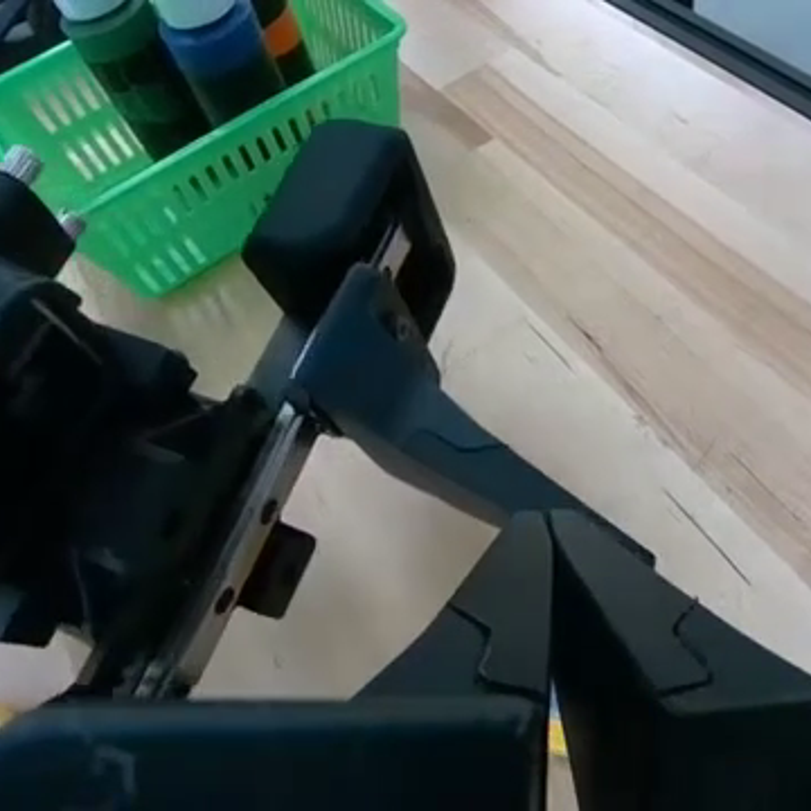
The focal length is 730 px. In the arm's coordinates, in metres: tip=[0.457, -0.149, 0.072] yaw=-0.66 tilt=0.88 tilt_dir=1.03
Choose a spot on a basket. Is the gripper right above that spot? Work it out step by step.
Basket: at (170, 212)
Going straight down, the gripper lands at: (571, 656)
Gap right in the image ≈ -0.130 m
Gap up in the image ≈ 0.152 m
Image right, in the arm's axes = (cos(yaw), sin(yaw)) = (cos(-0.66), sin(-0.66)) = (0.790, -0.613)
Image up, in the arm's axes = (-sin(yaw), cos(yaw)) = (0.613, 0.790)
Move = gap right × image right + gap up × image up = -0.130 × (0.790, -0.613) + 0.152 × (0.613, 0.790) = (-0.010, 0.200) m
Goal = tip + move = (0.457, -0.149) + (-0.010, 0.200) = (0.447, 0.051) m
Distance to move = √((-0.010)² + 0.200²) = 0.200 m
Lined up (within 0.02 m)? 0.200 ≥ 0.02, so no
